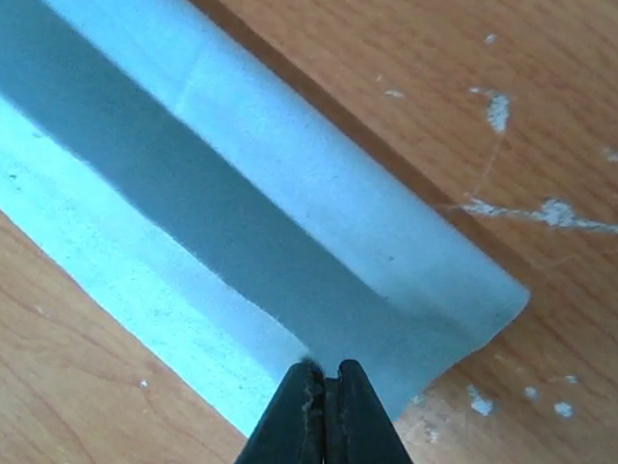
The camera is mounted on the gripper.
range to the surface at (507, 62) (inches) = 3.6
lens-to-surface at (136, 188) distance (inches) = 4.4
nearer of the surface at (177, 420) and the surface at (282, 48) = surface at (282, 48)
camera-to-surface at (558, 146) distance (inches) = 3.7
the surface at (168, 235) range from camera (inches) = 4.5
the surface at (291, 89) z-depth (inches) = 4.0
